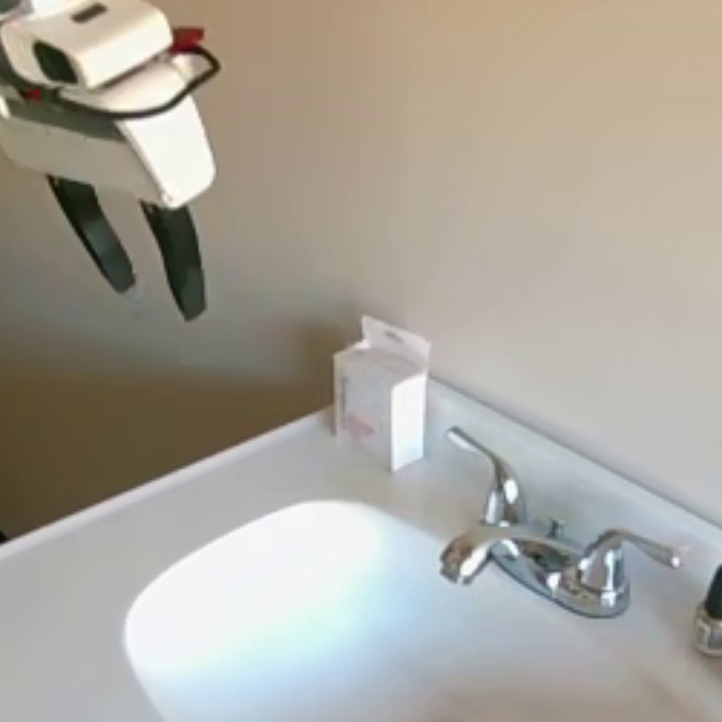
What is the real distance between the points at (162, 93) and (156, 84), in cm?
0.5
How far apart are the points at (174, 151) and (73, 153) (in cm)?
9.8
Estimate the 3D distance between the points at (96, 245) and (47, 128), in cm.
9.8
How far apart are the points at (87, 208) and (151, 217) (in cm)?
9.5
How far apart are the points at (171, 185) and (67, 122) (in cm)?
9.6
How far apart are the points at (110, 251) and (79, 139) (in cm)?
11.8
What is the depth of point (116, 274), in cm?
81.4
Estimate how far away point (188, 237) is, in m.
0.732
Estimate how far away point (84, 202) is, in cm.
77.7
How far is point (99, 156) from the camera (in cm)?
69.2
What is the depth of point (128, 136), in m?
0.641
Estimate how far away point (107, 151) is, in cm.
68.0
